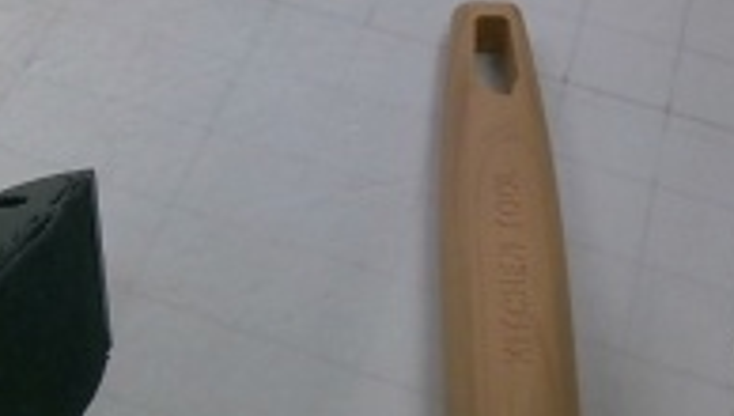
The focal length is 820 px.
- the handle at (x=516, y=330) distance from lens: 14.2 centimetres
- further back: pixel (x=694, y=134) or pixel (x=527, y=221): Pixel (x=694, y=134)
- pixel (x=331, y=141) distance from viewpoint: 18.1 centimetres
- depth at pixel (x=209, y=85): 18.7 centimetres
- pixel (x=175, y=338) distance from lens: 16.0 centimetres
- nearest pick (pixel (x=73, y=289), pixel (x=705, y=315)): Pixel (x=73, y=289)
